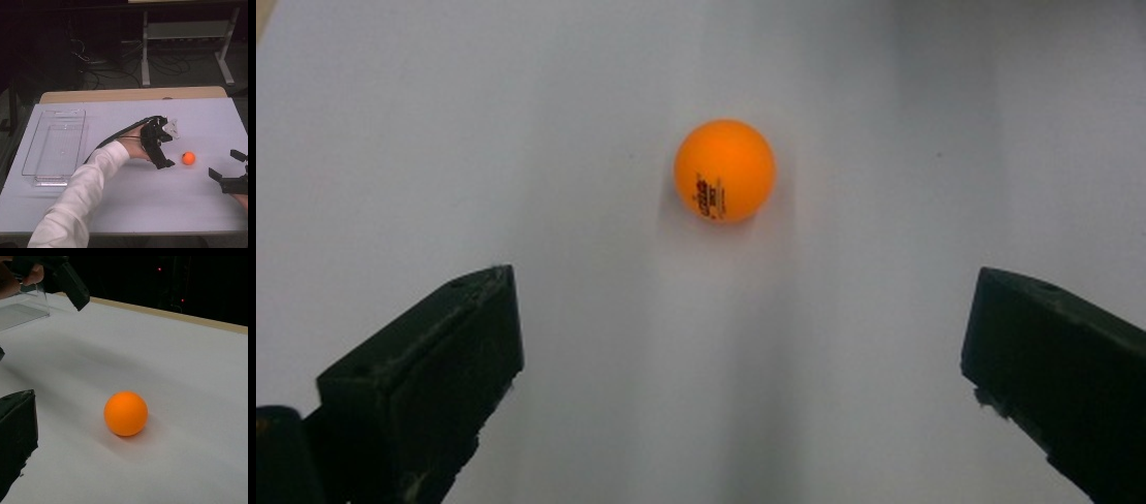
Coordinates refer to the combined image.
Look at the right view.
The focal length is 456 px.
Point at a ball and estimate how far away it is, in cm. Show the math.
Location: (724, 169)
Edges: (674, 170), (775, 170)
Span in pixels = 775 - 674 = 101 px
Actual span: about 3.8 cm
Depth = focal length * actual span / span in pixels = 456 * 3.8 / 101 = 17.2 cm
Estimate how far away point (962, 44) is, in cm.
20.7
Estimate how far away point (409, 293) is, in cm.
21.4
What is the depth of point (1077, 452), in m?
0.07
